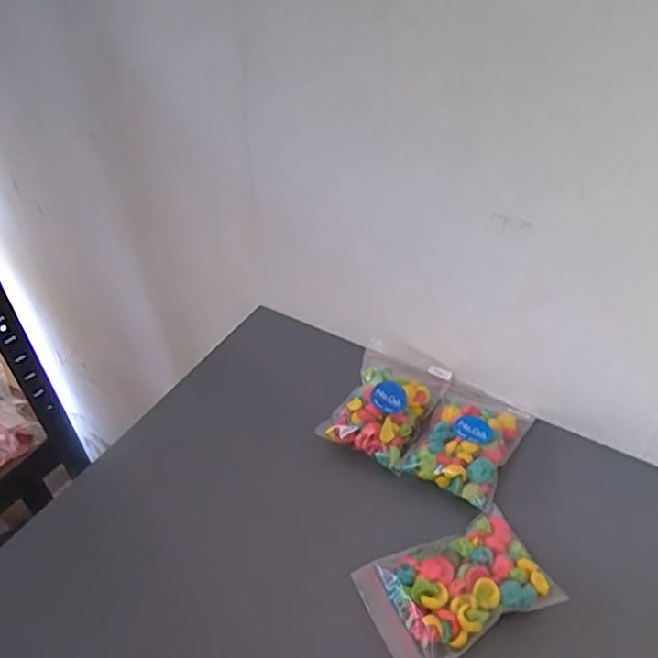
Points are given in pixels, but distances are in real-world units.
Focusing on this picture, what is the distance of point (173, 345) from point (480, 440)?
2.153 ft

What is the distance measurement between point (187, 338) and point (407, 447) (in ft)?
1.967

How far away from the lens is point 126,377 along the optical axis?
3.460 ft

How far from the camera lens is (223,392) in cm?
51.2

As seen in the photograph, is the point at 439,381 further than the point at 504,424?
Yes

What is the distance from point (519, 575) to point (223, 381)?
28.5cm

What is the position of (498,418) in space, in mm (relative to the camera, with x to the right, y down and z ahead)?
(136, 72, 471)

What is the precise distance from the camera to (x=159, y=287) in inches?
34.35

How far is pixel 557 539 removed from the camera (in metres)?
0.408

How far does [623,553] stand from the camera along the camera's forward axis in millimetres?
403

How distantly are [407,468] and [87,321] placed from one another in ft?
2.294

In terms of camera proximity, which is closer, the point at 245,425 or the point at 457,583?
the point at 457,583

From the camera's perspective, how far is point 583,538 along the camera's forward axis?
40.9 centimetres

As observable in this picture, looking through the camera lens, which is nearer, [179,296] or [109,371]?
[179,296]

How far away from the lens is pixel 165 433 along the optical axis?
492 mm

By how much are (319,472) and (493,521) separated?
5.52 inches

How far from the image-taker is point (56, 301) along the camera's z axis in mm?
938

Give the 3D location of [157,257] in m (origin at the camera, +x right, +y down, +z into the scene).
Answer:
(-0.238, -0.099, 0.811)

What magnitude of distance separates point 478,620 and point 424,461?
0.117m

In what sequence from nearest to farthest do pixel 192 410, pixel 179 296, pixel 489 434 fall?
pixel 489 434
pixel 192 410
pixel 179 296

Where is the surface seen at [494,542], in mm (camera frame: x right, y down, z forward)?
(111, 143, 391)

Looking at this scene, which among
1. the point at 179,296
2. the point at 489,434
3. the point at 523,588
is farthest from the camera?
the point at 179,296

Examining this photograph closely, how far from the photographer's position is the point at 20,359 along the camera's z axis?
0.681 meters
